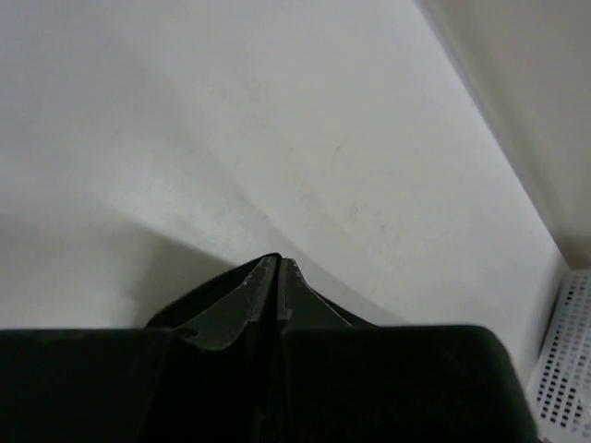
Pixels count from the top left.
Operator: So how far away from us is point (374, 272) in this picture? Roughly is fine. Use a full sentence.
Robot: Point (374, 272) lies at roughly 34 cm from the camera.
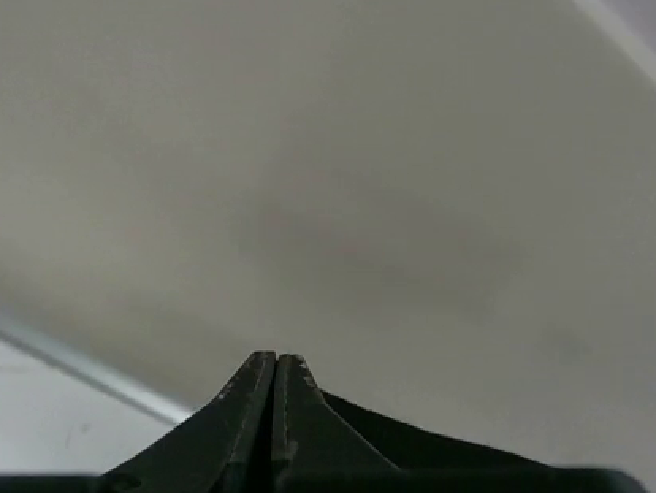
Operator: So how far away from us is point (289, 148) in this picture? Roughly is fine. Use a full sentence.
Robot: Point (289, 148) lies at roughly 44 cm from the camera.
